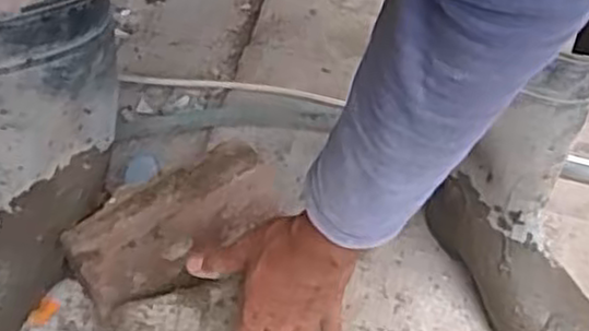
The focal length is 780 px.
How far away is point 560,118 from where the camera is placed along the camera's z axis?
64.1 centimetres

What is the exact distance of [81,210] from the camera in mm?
731

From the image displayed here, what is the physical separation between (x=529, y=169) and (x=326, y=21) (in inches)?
19.97

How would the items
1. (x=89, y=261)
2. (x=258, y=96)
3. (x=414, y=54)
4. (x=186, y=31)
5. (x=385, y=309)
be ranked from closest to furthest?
(x=414, y=54), (x=89, y=261), (x=385, y=309), (x=258, y=96), (x=186, y=31)

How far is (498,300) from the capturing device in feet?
2.544

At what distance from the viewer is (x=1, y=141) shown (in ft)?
2.071

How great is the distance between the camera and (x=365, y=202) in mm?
509

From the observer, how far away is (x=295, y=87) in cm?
104.3

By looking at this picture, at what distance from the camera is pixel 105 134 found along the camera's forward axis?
0.726 metres

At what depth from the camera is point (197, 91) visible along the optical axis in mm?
1026

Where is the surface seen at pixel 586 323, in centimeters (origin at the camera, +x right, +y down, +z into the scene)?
(27.7, 15.0, 75.8)

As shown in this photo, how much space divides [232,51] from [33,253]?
1.559ft

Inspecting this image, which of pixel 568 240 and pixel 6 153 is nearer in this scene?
pixel 6 153

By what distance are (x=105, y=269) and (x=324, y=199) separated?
26.3 centimetres

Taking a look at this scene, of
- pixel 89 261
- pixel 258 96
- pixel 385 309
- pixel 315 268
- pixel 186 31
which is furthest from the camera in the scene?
pixel 186 31

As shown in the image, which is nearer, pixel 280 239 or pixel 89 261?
pixel 280 239

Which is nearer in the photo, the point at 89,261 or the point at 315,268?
the point at 315,268

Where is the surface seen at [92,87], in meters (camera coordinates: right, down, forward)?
(-0.180, -0.069, 0.691)

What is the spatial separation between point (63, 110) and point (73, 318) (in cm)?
23.0

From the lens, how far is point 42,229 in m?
0.710

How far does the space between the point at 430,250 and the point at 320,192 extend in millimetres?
353

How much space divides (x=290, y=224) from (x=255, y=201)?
18.3cm

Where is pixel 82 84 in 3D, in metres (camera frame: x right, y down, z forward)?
(-0.181, -0.069, 0.663)
